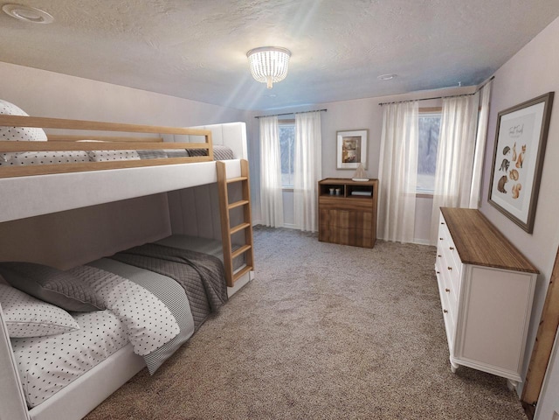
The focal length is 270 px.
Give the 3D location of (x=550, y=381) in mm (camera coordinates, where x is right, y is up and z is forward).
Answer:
(1328, -836, 1312)

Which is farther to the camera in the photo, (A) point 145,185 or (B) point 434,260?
(B) point 434,260

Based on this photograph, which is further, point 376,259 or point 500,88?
point 376,259

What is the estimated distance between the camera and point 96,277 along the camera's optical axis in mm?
2156

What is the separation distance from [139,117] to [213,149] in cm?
116

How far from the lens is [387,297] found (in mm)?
2721

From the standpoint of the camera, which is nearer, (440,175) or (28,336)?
(28,336)

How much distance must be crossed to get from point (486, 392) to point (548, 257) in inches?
35.3

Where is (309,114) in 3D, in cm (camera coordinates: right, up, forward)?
(51, 160, 450)

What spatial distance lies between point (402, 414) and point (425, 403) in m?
0.18

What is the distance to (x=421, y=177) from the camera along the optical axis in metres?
4.02

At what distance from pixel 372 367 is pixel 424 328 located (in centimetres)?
69

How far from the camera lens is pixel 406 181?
3986 millimetres

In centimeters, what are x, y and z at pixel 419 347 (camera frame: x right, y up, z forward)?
(106, -104, 203)

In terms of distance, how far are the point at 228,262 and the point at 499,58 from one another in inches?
118

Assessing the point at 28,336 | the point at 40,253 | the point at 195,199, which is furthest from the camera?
the point at 195,199

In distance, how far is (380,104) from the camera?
3.99 metres

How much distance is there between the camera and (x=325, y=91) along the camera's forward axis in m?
3.56

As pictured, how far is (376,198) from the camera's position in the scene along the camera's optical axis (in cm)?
395

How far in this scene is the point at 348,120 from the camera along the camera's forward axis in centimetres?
435

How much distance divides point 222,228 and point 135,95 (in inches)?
74.4

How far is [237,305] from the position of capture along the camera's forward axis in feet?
8.76

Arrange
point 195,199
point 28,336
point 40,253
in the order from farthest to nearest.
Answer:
point 195,199, point 40,253, point 28,336
